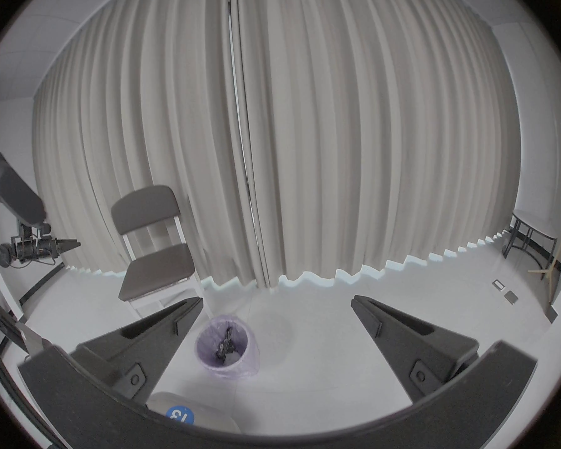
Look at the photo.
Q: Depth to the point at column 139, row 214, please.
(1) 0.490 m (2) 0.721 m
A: 2
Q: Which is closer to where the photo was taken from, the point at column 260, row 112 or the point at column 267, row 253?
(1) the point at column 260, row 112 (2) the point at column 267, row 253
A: 1
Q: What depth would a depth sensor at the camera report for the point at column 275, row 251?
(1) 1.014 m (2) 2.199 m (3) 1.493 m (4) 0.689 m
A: 1
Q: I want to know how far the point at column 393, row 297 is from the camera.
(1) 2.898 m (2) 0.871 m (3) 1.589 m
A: 2
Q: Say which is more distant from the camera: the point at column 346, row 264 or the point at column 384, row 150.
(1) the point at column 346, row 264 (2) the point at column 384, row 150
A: 1
